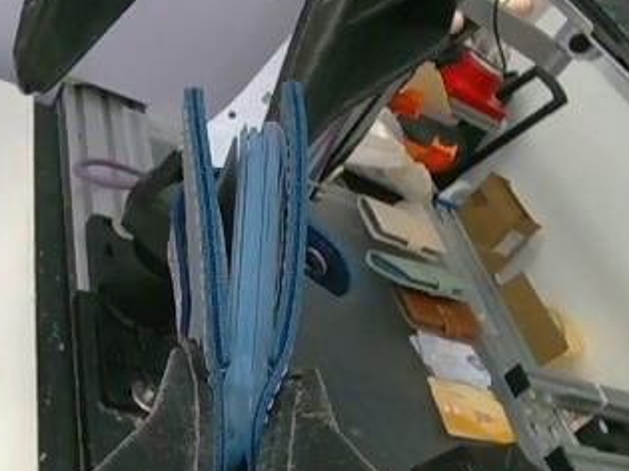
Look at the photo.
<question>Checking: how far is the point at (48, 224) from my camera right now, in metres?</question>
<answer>0.646</answer>
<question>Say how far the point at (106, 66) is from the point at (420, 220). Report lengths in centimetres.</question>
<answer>43.8</answer>
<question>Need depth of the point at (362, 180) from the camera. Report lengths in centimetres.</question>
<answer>104.6</answer>
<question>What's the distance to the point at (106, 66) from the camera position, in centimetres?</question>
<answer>81.1</answer>
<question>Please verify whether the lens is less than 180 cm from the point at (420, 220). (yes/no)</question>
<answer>yes</answer>
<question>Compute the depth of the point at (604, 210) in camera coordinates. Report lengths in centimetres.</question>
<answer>275.9</answer>
